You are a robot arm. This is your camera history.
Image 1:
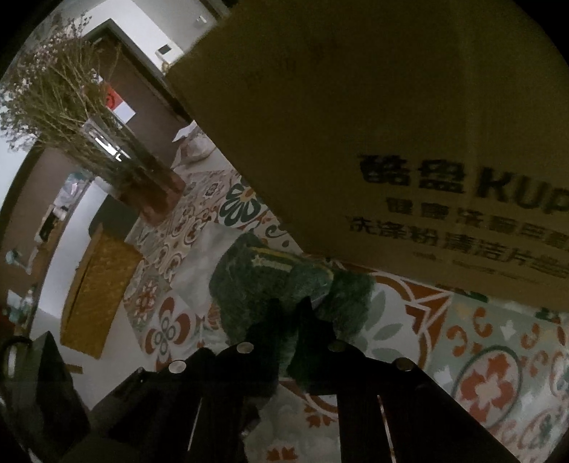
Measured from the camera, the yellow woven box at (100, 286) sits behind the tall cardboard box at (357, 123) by 23.7 cm.
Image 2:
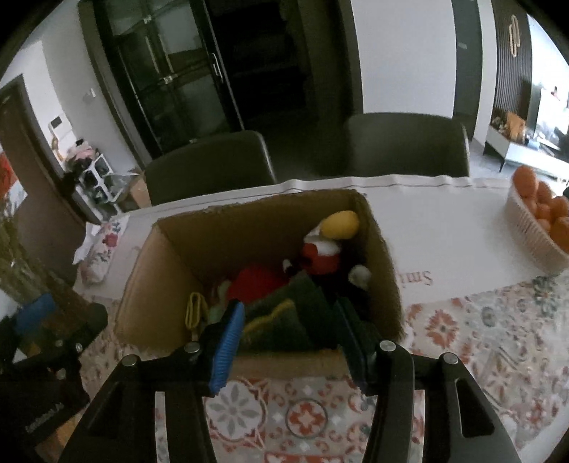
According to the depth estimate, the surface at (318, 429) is 17.7 cm from the camera.
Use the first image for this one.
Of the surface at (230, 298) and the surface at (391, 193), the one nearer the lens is the surface at (391, 193).
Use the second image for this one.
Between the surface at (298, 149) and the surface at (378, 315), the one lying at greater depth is the surface at (298, 149).
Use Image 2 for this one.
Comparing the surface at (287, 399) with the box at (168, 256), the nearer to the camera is the surface at (287, 399).
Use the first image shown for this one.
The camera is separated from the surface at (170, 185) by 38.2 cm.
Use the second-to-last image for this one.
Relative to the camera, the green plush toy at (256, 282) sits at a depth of 14.4 cm.
